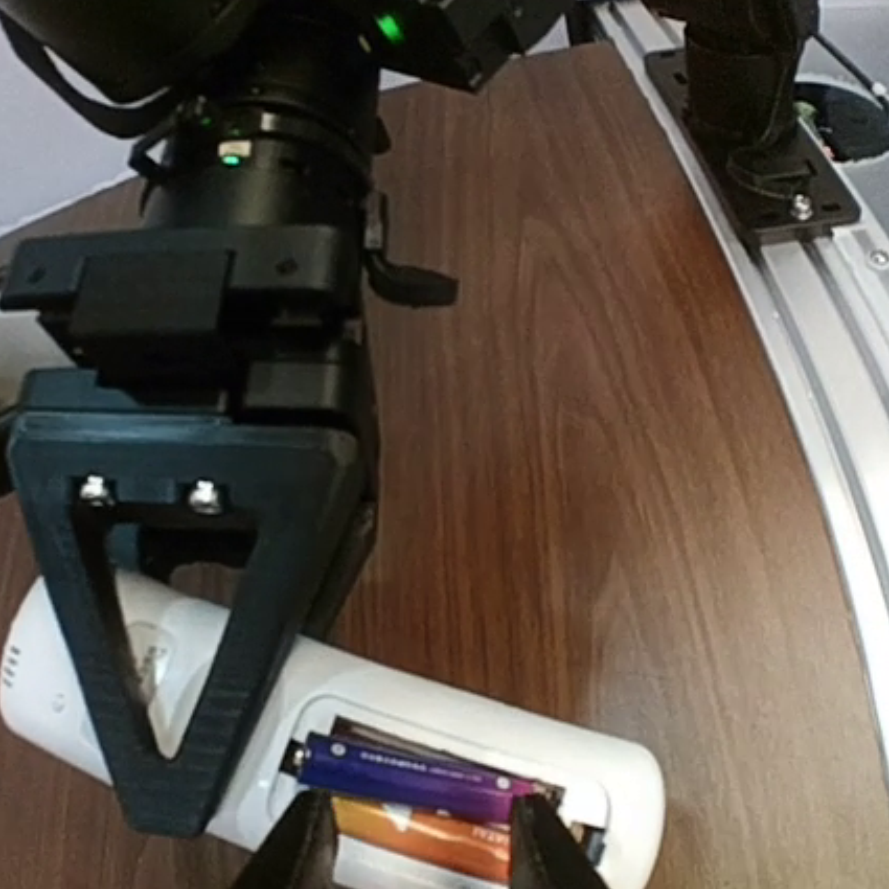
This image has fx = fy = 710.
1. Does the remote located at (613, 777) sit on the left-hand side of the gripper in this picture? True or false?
false
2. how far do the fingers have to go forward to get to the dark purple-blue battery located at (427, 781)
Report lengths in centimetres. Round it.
approximately 2 centimetres
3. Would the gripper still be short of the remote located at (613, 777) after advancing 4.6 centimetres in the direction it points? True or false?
false
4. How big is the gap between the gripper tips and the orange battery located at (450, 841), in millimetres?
approximately 28 millimetres
